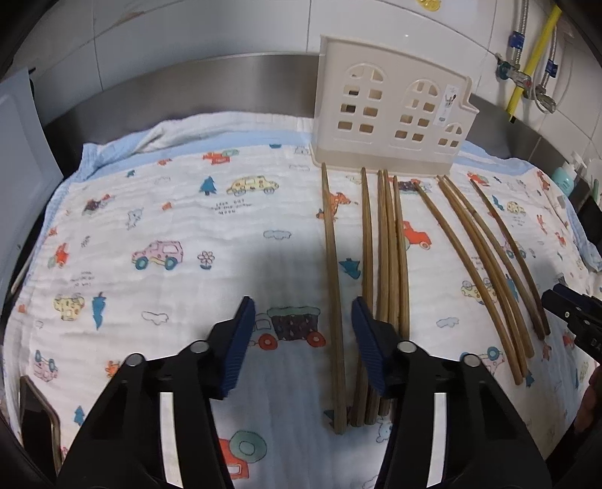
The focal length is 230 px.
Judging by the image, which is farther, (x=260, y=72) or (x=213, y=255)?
(x=260, y=72)

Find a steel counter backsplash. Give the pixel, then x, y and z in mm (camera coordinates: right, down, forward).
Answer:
(206, 79), at (-127, -216, 230)

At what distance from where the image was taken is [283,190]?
216 millimetres

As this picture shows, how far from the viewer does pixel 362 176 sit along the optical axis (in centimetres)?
23.5

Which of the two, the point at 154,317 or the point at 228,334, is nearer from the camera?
the point at 228,334

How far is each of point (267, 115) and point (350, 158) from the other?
13.9 centimetres

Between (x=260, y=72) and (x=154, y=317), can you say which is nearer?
(x=154, y=317)

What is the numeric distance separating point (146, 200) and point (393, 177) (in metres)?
0.272

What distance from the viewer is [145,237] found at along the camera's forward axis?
0.171 metres

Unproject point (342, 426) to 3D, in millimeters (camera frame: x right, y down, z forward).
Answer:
(22, 104, 100)

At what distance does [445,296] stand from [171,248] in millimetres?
225

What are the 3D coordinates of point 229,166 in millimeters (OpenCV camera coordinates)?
(-82, -84, 237)

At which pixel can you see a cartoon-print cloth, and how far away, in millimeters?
(169, 225), 181 millimeters

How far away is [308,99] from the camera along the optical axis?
280 mm

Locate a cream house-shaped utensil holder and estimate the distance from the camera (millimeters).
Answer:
[387,108], 186 millimeters

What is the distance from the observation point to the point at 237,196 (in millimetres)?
208

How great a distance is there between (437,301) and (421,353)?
0.104 m

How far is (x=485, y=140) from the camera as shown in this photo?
1.122ft

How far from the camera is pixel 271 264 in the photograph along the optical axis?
0.544ft

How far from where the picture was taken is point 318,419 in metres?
0.104

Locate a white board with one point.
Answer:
(18, 165)
